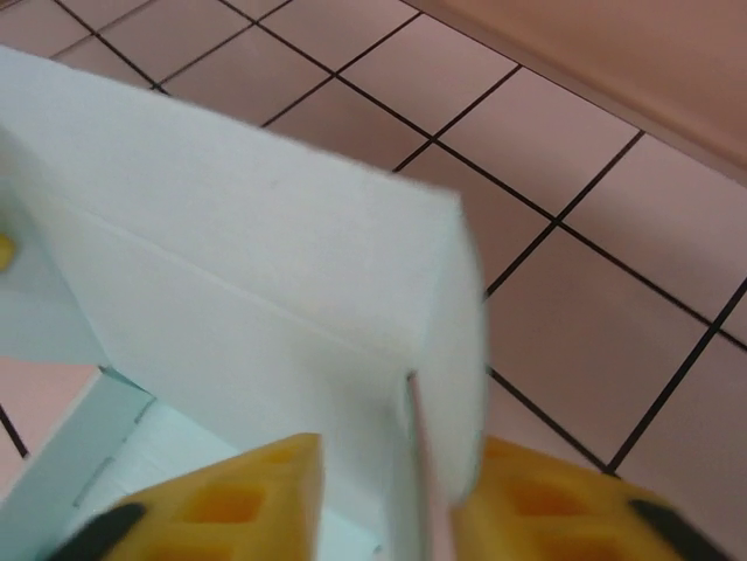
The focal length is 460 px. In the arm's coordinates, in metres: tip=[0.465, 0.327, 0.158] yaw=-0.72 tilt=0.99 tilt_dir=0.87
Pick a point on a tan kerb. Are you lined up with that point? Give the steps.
Tan kerb: at (607, 70)
Spot straight below the gripper: (394, 509)
Offset right in the picture ≈ 0.162 m
Offset up in the picture ≈ 0.278 m
Picture right, in the arm's axes = (cos(yaw), sin(yaw)) = (cos(-0.72), sin(-0.72)) = (0.752, -0.659)
Picture up, in the arm's axes = (-sin(yaw), cos(yaw)) = (0.659, 0.752)
Move = offset right × picture right + offset up × picture up = 0.162 × (0.752, -0.659) + 0.278 × (0.659, 0.752) = (0.305, 0.102) m
New position = tip + move = (0.465, 0.327) + (0.305, 0.102) = (0.770, 0.429) m
Distance to move = √(0.305² + 0.102²) = 0.322 m
Lined up (within 0.02 m)? 0.322 ≥ 0.02, so no
